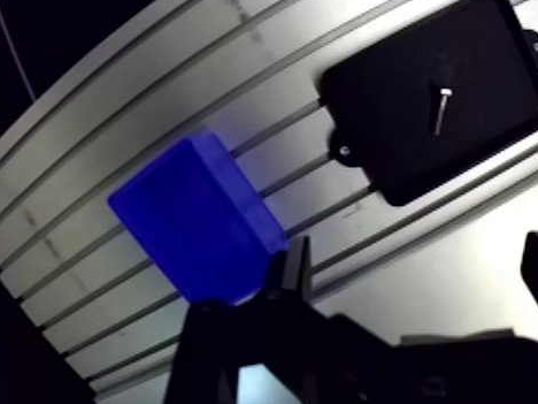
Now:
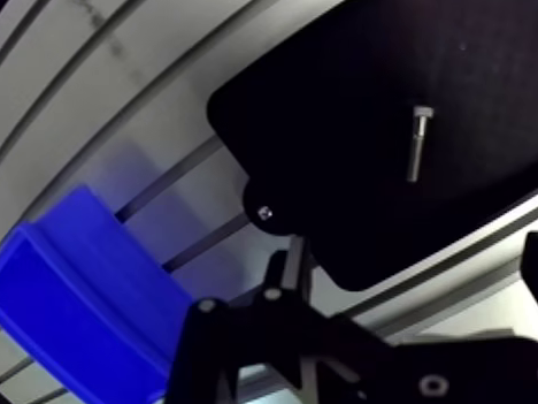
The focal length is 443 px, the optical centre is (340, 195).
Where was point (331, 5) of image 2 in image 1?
[396, 29]
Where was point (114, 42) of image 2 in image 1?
[255, 32]
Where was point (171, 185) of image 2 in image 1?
[277, 133]
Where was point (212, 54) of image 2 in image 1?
[322, 49]
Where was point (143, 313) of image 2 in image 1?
[254, 215]
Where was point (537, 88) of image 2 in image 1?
[508, 85]
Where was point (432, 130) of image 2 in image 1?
[449, 105]
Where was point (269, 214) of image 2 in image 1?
[347, 152]
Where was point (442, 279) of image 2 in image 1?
[448, 207]
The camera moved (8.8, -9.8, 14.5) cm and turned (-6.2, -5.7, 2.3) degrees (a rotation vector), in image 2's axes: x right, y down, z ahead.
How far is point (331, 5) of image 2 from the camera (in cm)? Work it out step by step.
Match in image 1: (396, 29)
Lens distortion: too large to triangulate
Estimated depth ≈ 22.1 cm
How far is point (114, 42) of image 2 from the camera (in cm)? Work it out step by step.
Match in image 1: (255, 32)
Lens distortion: too large to triangulate
Estimated depth ≈ 22.9 cm
